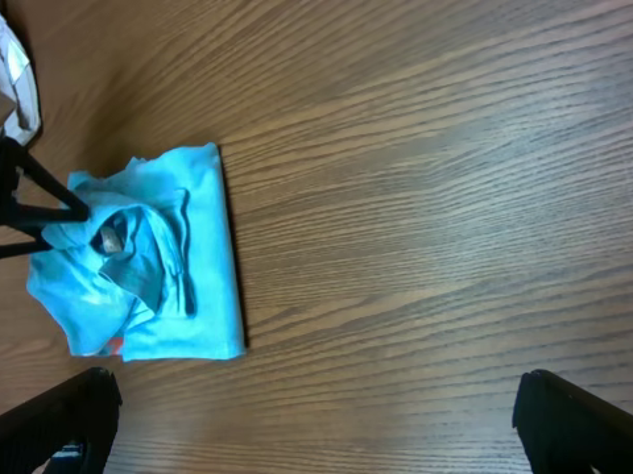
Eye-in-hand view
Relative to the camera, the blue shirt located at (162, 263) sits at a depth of 40.3 centimeters.
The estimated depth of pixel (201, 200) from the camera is 38.8 centimeters.
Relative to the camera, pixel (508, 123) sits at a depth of 28.6 centimeters.
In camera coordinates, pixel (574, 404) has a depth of 7.5 centimeters.
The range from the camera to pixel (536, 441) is 8.8 centimeters.
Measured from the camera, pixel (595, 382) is 26.4 centimeters away.
